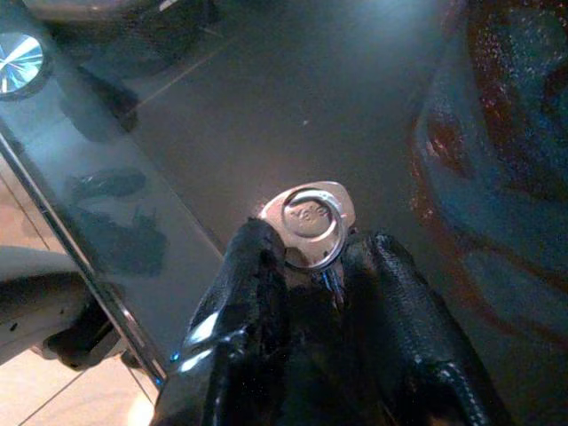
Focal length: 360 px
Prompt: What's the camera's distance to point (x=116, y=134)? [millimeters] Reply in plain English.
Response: Point (x=116, y=134) is at a depth of 150 millimetres.

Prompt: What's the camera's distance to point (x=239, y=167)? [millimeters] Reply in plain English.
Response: Point (x=239, y=167) is at a depth of 146 millimetres.

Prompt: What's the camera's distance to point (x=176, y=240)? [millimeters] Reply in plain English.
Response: Point (x=176, y=240) is at a depth of 129 millimetres.

